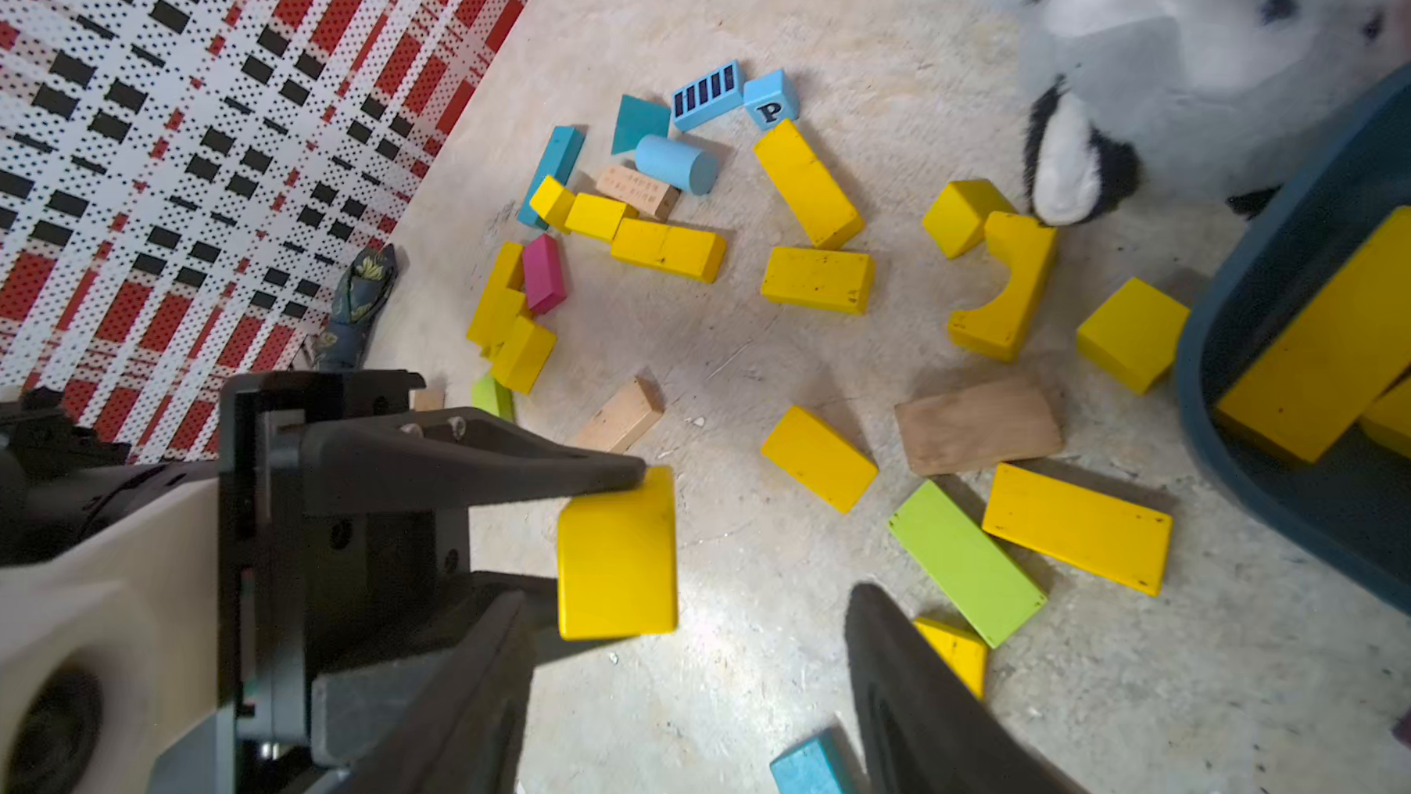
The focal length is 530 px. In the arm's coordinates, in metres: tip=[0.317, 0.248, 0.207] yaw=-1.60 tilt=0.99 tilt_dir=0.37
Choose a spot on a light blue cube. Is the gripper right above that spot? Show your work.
Light blue cube: pixel (770, 103)
Going straight down, the gripper lands at: (894, 608)
Error right in the picture: about -0.031 m
Error up in the picture: about 0.280 m
Picture right, in the arm's axes = (cos(yaw), sin(yaw)) = (cos(-1.60), sin(-1.60)) = (-0.029, -1.000)
Picture up, in the arm's axes = (-sin(yaw), cos(yaw)) = (1.000, -0.029)
Move = error right * picture right + error up * picture up = -0.031 * (-0.029, -1.000) + 0.280 * (1.000, -0.029) = (0.281, 0.023) m
New position = tip + move = (0.317, 0.248) + (0.281, 0.023) = (0.598, 0.271) m
Distance to move = sqrt(0.281^2 + 0.023^2) = 0.282 m
Lined up (within 0.02 m)? 0.282 >= 0.02, so no
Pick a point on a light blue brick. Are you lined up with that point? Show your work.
Light blue brick: pixel (705, 89)
Going straight down, the gripper lands at: (894, 608)
Error right in the picture: about -0.083 m
Error up in the picture: about 0.327 m
Picture right, in the arm's axes = (cos(yaw), sin(yaw)) = (cos(-1.60), sin(-1.60)) = (-0.029, -1.000)
Picture up, in the arm's axes = (-sin(yaw), cos(yaw)) = (1.000, -0.029)
Move = error right * picture right + error up * picture up = -0.083 * (-0.029, -1.000) + 0.327 * (1.000, -0.029) = (0.329, 0.074) m
New position = tip + move = (0.317, 0.248) + (0.329, 0.074) = (0.646, 0.322) m
Distance to move = sqrt(0.329^2 + 0.074^2) = 0.337 m
Lined up (within 0.02 m)? 0.337 >= 0.02, so no
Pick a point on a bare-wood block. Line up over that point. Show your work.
Bare-wood block: pixel (636, 192)
Going straight down, the gripper lands at: (894, 608)
Error right in the picture: about -0.146 m
Error up in the picture: about 0.266 m
Picture right, in the arm's axes = (cos(yaw), sin(yaw)) = (cos(-1.60), sin(-1.60)) = (-0.029, -1.000)
Picture up, in the arm's axes = (-sin(yaw), cos(yaw)) = (1.000, -0.029)
Move = error right * picture right + error up * picture up = -0.146 * (-0.029, -1.000) + 0.266 * (1.000, -0.029) = (0.270, 0.138) m
New position = tip + move = (0.317, 0.248) + (0.270, 0.138) = (0.587, 0.386) m
Distance to move = sqrt(0.270^2 + 0.138^2) = 0.303 m
Lined up before moving (within 0.02 m)? 0.303 >= 0.02, so no
